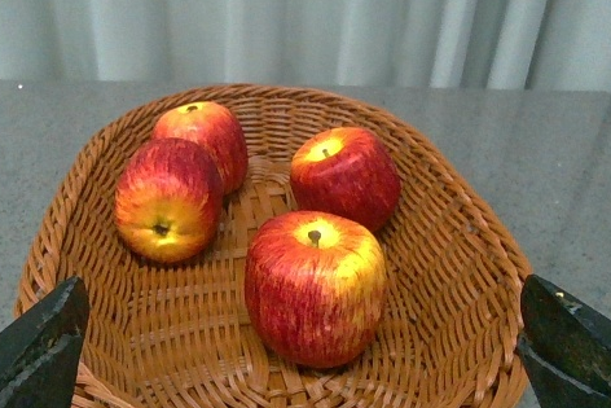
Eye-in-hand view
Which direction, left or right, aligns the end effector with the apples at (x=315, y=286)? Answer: right
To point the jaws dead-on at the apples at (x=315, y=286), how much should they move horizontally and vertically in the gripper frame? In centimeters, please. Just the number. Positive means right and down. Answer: (2.0, 8.6)
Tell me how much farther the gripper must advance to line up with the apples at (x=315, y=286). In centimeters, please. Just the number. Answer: 9.5
